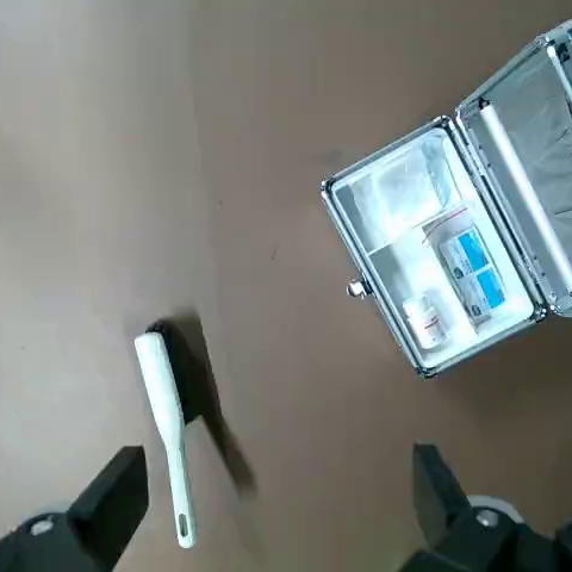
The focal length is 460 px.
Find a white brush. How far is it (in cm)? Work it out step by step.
Pixel: (149, 344)
Endpoints: (148, 332), (195, 544)
Span in pixels = √((195 − 148)² + (544 − 332)²) = 217 px
True span ≈ 27.8 cm
Distance from the camera = focal length × true span ÷ span in pixels = 460 × 27.8 ÷ 217 = 58.9 cm
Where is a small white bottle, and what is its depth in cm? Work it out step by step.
Pixel: (422, 315)
Endpoints: (415, 297), (435, 347)
Span in pixels = √((435 − 415)² + (347 − 297)²) = 54 px
True span ≈ 6.1 cm
Distance from the camera = focal length × true span ÷ span in pixels = 460 × 6.1 ÷ 54 = 52.0 cm
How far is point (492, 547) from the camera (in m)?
0.087
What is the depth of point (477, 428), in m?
0.638
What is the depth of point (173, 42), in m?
0.602
